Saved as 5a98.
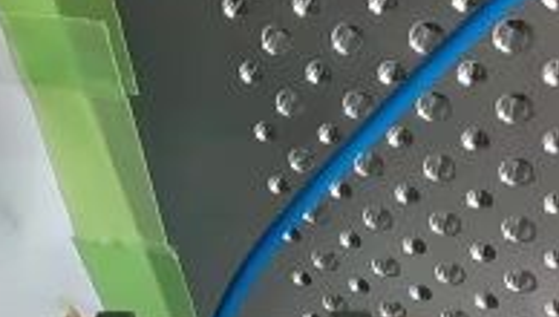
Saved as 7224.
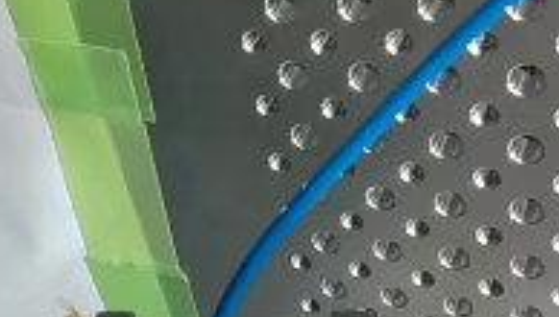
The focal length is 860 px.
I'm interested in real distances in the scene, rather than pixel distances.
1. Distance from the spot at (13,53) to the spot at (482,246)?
Around 15.7 centimeters.
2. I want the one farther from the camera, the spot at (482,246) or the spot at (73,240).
The spot at (73,240) is further.
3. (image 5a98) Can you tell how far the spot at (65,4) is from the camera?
Maybe 25.5 centimeters.
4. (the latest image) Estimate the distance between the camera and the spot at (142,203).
The spot at (142,203) sits about 29.6 centimeters away.
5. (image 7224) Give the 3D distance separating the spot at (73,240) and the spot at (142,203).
My estimate is 4.4 centimeters.
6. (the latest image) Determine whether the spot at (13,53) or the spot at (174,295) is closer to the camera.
The spot at (13,53), by the look of it.
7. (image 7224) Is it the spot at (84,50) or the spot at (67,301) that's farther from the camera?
That's the spot at (67,301).
